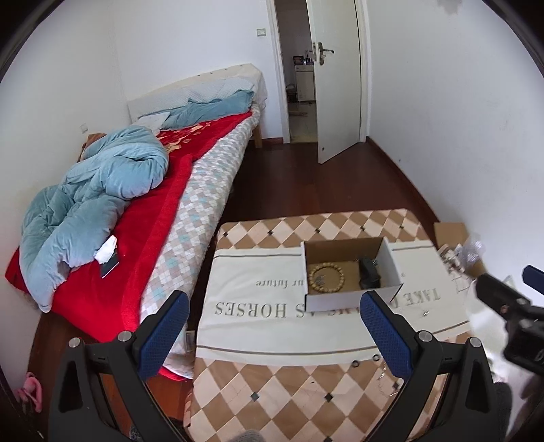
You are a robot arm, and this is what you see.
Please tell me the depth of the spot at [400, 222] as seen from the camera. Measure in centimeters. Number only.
51.0

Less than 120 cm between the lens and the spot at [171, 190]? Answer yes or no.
yes

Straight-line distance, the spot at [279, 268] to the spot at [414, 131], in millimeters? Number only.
1409

